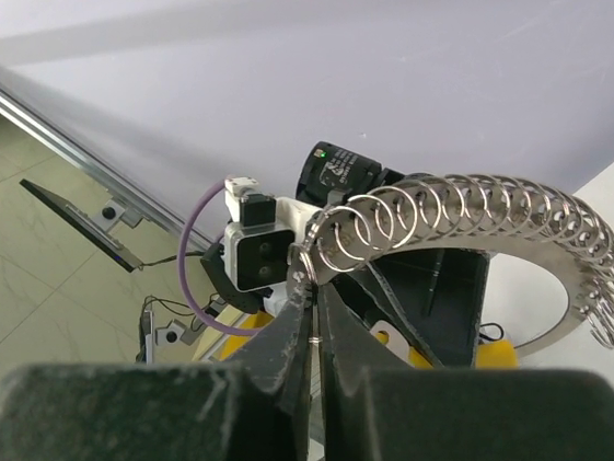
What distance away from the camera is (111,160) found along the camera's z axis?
0.801m

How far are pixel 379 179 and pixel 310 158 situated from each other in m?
0.056

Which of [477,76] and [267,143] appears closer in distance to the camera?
[477,76]

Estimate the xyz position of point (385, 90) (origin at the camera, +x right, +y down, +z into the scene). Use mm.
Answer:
(128, -227, 692)

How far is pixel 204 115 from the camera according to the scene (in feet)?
2.442

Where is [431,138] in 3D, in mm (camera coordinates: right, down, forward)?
(212, -156, 720)

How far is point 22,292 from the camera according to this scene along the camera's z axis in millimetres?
2825

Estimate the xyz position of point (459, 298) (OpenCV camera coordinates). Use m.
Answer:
(0.073, 0.032, 0.200)

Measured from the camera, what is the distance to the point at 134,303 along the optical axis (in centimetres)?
319.2

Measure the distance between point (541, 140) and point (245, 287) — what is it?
63.1cm

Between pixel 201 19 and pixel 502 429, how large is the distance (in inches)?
29.58

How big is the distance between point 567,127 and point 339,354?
76.5 centimetres

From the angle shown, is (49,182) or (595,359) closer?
(595,359)

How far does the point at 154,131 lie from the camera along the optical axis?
0.768 m

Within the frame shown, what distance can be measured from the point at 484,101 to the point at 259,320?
49.5 cm

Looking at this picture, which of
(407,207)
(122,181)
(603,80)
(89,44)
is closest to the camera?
(407,207)

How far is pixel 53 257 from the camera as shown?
3.092 meters

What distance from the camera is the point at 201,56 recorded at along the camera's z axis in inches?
27.56

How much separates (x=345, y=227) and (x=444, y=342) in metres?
0.075

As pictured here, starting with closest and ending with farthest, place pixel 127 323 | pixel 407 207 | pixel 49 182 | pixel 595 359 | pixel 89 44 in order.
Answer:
pixel 407 207, pixel 595 359, pixel 89 44, pixel 127 323, pixel 49 182

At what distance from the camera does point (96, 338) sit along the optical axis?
9.457ft

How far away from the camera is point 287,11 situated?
2.150 ft

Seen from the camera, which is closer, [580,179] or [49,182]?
[580,179]
